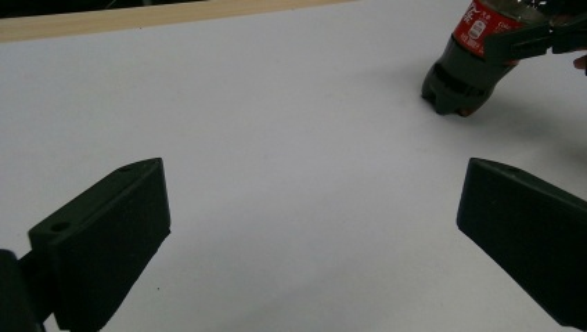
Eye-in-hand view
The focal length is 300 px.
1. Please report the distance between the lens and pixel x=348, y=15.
42cm.
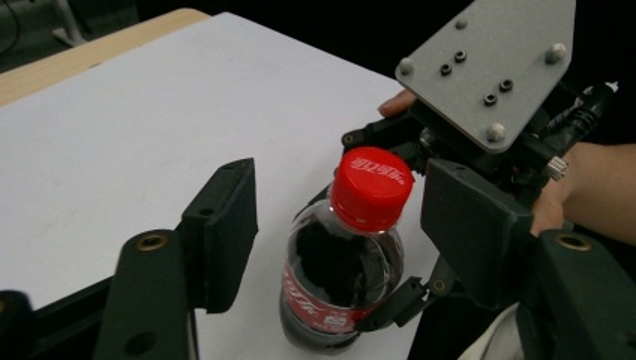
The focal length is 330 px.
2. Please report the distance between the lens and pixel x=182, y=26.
56cm.
